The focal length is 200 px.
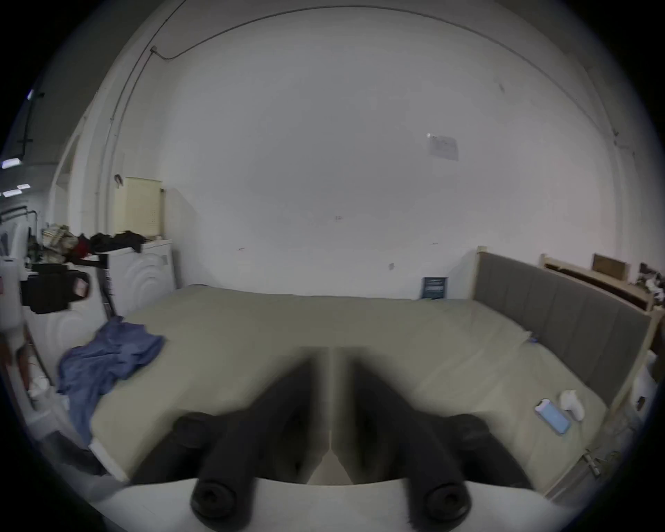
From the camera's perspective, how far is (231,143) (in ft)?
3.591

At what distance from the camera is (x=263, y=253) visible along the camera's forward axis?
122.3cm

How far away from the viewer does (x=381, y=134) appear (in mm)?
1016

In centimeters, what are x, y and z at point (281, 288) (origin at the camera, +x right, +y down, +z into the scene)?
(-33.6, 14.6, 125.5)

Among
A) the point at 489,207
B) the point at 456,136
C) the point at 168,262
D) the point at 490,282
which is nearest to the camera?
the point at 490,282

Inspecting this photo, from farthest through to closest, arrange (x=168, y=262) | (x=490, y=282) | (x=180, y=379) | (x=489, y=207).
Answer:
(x=168, y=262), (x=489, y=207), (x=490, y=282), (x=180, y=379)

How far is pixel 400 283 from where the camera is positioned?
3.900ft

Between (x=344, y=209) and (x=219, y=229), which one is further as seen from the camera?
(x=219, y=229)

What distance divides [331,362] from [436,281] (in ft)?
3.040

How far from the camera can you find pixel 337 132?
40.85 inches

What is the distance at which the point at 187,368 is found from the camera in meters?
0.448

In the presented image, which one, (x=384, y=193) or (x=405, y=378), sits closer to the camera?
(x=405, y=378)

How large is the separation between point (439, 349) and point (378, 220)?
788 mm

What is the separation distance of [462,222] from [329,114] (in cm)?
110.5

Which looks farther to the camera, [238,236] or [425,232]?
[238,236]

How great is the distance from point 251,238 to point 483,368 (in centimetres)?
136.5

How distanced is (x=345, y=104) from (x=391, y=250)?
99.9 cm

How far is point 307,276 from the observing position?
1.226 m

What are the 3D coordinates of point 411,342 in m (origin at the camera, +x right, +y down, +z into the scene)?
(0.291, 0.282, 0.657)

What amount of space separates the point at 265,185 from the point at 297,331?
91.4cm

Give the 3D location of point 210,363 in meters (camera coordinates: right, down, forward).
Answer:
(-0.386, 0.308, 0.494)

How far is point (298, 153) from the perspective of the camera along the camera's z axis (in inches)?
42.71

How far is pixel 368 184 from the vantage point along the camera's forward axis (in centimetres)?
109.0
